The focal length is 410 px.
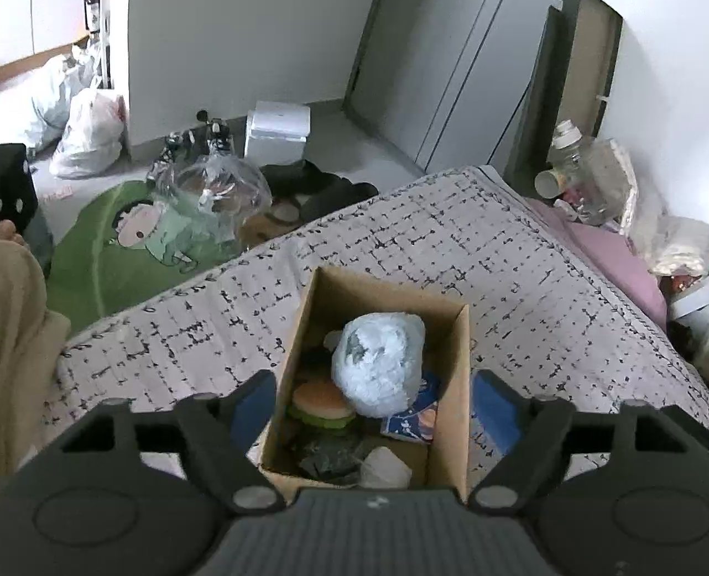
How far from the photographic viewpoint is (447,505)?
58 millimetres

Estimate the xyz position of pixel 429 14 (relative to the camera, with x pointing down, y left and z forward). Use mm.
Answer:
(-907, -239, 1130)

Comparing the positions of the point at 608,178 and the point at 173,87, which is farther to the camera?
the point at 173,87

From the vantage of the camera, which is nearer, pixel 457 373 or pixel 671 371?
pixel 457 373

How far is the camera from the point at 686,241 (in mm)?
637

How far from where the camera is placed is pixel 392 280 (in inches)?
19.78

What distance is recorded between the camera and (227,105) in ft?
4.100

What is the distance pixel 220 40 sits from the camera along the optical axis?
1039mm

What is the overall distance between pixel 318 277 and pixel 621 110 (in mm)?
959

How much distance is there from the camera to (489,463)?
37.3cm

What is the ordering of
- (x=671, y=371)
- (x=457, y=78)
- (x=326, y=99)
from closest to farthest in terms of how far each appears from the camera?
1. (x=671, y=371)
2. (x=457, y=78)
3. (x=326, y=99)

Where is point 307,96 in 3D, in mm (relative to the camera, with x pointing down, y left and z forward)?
(-729, 185, 1448)

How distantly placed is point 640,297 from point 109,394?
0.792m

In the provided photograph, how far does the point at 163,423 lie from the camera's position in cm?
8.5

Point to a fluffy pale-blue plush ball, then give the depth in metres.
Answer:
(379, 372), 0.316 metres

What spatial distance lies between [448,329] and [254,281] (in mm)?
214

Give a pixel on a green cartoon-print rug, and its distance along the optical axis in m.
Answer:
(132,253), 0.947 m

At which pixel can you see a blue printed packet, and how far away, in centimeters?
(412, 416), 35.6 centimeters

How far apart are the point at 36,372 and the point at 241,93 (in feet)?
3.949

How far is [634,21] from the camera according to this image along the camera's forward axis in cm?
68.3

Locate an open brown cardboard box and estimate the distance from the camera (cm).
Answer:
(458, 352), 35.8 cm
